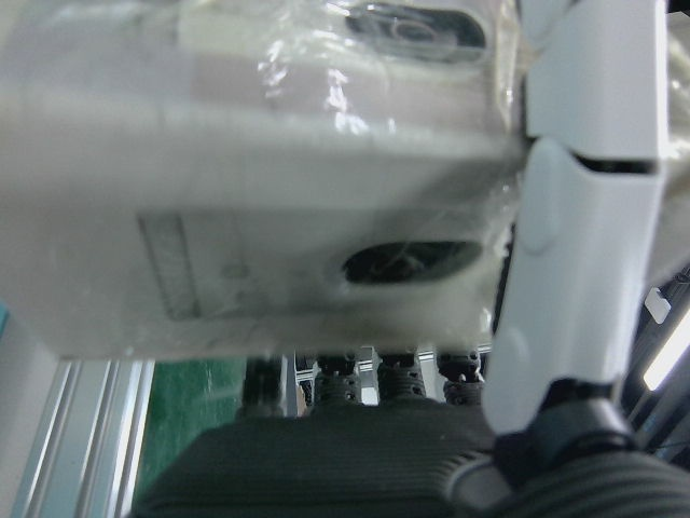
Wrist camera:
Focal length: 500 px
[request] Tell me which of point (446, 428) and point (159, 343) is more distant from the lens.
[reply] point (159, 343)
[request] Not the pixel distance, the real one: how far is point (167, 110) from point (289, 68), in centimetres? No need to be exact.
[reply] 2
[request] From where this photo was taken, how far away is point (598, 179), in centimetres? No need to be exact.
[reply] 7
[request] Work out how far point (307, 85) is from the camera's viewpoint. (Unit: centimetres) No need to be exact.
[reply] 8
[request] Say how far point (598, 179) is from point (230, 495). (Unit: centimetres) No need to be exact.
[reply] 7
